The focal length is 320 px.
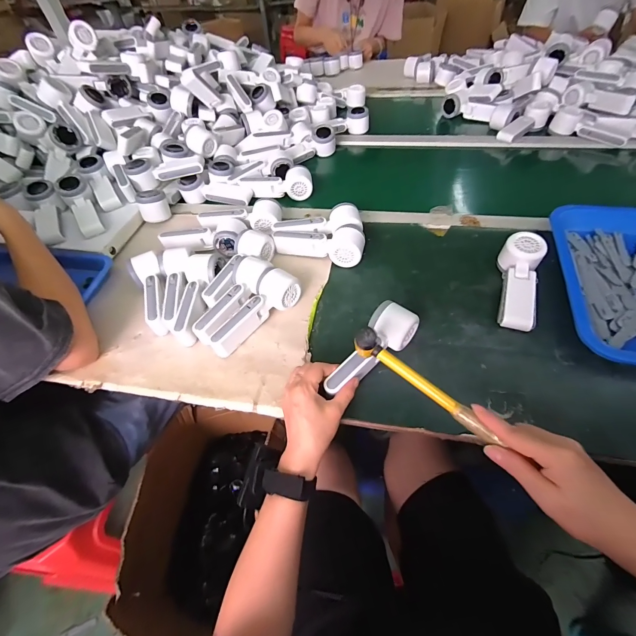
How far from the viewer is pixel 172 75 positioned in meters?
0.872

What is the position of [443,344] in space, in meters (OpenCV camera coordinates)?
(0.184, 0.039, 0.475)

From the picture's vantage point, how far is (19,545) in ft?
1.596

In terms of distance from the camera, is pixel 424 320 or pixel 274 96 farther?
pixel 274 96

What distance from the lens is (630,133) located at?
2.480 ft

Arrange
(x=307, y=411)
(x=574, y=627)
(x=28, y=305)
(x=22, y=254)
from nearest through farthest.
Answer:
(x=307, y=411) → (x=28, y=305) → (x=22, y=254) → (x=574, y=627)

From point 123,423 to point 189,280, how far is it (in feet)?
1.013

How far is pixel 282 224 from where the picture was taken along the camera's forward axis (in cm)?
61.4

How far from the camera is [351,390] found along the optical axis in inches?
15.85

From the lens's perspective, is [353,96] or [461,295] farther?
[353,96]

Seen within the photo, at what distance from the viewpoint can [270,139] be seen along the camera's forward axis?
829 mm

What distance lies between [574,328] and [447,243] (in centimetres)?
25.0

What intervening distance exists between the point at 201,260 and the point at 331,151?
48.8 centimetres

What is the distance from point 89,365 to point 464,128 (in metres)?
1.074

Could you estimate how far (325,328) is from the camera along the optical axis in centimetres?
51.2

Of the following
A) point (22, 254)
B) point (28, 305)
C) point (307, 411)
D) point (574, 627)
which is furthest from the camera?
point (574, 627)

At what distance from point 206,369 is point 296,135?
666mm

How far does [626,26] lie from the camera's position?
1346mm

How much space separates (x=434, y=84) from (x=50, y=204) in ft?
3.874

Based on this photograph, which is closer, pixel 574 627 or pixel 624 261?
pixel 624 261

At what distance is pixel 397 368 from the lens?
0.355 meters

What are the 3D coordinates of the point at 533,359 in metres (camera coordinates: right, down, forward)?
(0.297, 0.057, 0.446)

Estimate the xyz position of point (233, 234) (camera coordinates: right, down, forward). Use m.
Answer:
(-0.153, -0.152, 0.586)
